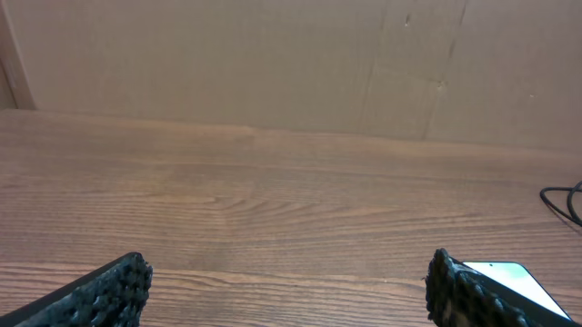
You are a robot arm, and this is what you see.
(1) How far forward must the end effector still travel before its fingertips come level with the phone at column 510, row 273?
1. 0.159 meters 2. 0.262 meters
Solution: 1
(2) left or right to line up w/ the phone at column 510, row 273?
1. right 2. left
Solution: 1
